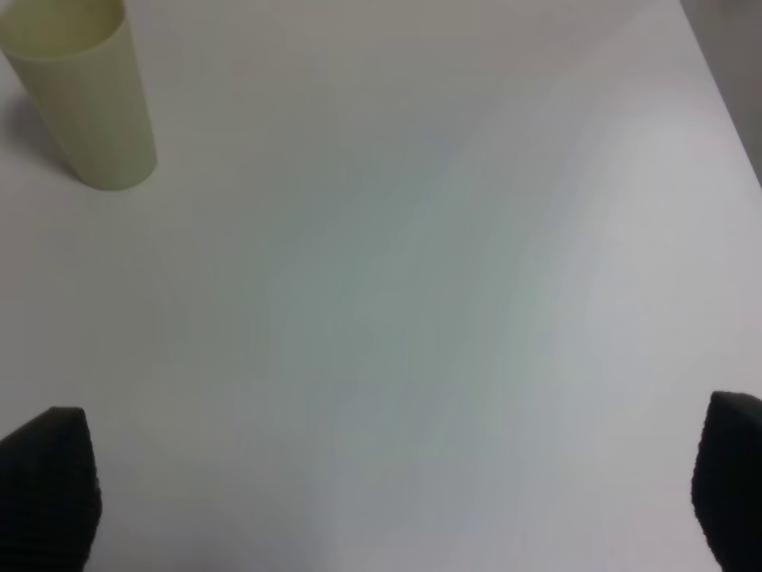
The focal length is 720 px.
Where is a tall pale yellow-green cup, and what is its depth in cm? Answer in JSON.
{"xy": [69, 41], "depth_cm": 43.1}
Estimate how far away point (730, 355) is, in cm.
43.6
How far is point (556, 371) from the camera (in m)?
0.419
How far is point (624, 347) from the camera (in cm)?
43.3
